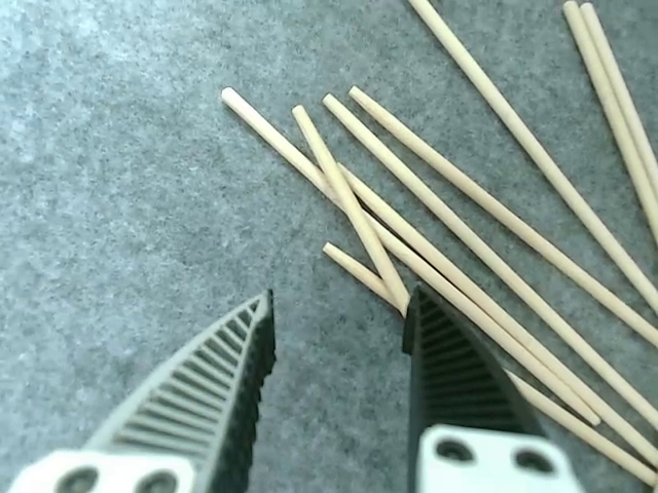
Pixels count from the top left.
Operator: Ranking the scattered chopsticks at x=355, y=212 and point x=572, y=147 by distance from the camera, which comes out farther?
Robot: It's point x=572, y=147.
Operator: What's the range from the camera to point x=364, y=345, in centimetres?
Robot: Around 17.1 centimetres.
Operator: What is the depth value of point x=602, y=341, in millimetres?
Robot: About 185 millimetres from the camera.
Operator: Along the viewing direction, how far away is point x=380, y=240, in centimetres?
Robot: I'd estimate 17.3 centimetres.
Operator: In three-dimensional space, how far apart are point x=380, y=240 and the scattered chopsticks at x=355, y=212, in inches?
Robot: I get 0.6 inches.
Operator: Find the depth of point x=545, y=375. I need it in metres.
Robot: Roughly 0.175 metres from the viewpoint.
